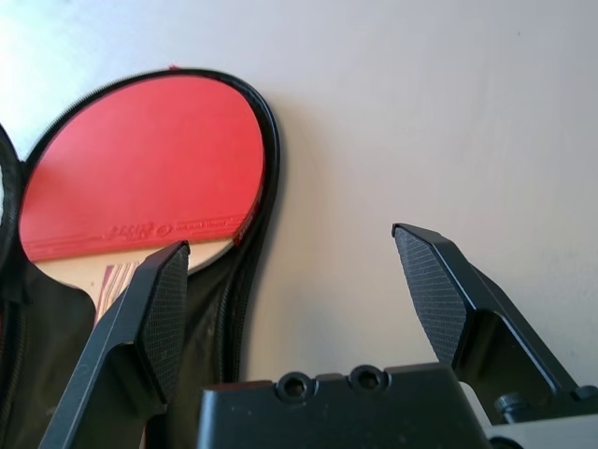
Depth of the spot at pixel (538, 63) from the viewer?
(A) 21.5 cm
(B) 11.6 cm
(A)
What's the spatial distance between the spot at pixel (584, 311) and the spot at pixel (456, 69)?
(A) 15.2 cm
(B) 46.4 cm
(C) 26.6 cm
(A)
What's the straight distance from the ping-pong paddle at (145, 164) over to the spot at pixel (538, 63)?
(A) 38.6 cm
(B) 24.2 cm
(B)
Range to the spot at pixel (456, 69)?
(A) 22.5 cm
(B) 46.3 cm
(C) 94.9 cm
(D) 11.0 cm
(A)
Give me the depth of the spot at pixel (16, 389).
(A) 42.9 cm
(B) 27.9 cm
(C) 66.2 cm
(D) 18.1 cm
(D)
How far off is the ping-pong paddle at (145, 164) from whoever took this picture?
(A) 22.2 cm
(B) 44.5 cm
(A)
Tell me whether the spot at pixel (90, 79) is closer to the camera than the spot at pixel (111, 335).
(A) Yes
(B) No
(B)
